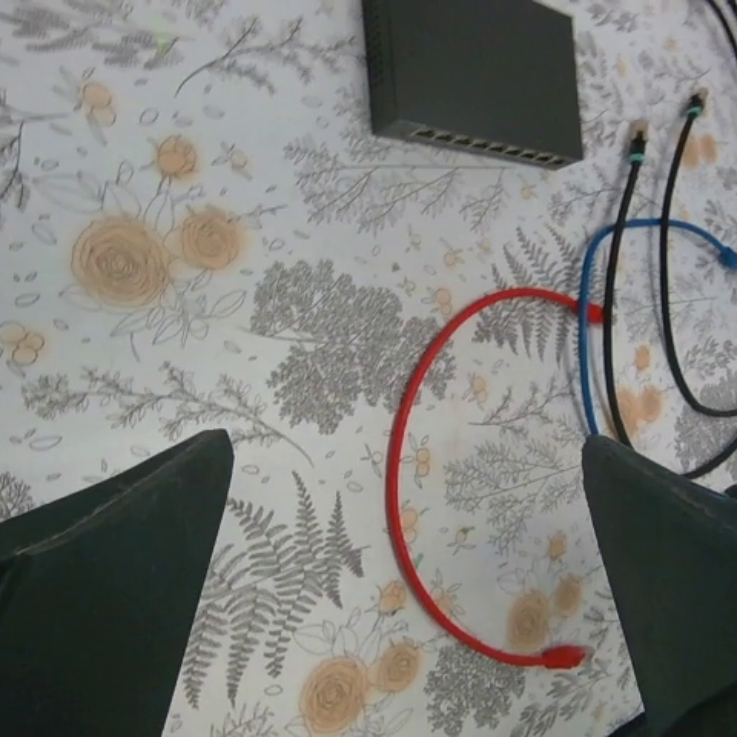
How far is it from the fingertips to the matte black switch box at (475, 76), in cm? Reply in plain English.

28.5 cm, roughly.

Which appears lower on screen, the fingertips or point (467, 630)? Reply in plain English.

In the picture, point (467, 630) appears lower than the fingertips.

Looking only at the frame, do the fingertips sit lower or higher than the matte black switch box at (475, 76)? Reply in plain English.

In the frame, the fingertips appear lower than the matte black switch box at (475, 76).

